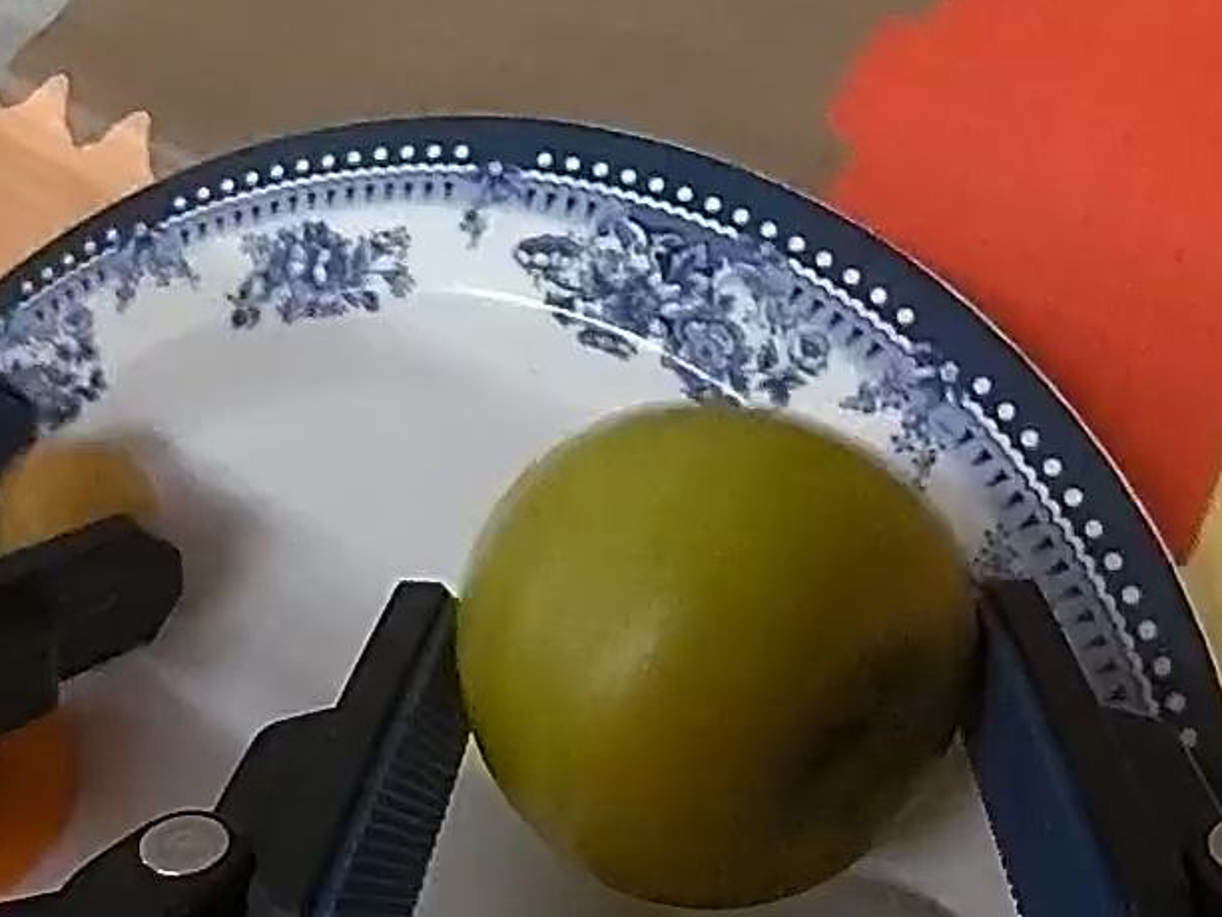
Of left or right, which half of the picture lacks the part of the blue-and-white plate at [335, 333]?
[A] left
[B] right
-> [B] right
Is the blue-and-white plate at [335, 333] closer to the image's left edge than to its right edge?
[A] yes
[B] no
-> [A] yes
